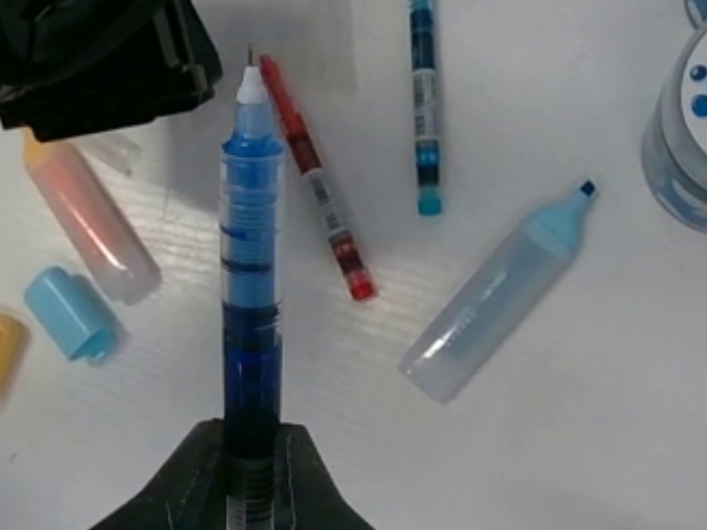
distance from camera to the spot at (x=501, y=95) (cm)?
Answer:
Maybe 35.4 centimetres.
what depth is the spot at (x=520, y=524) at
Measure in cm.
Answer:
I'd estimate 32.9 centimetres.
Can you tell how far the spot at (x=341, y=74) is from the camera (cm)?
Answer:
About 37.0 centimetres.
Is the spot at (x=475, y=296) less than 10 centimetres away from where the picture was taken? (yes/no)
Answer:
No
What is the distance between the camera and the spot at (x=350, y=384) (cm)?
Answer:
I'd estimate 35.1 centimetres.
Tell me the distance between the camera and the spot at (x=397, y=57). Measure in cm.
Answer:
Estimated at 36.6 centimetres.
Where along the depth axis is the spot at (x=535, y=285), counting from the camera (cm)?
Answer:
I'd say 33.4 centimetres.
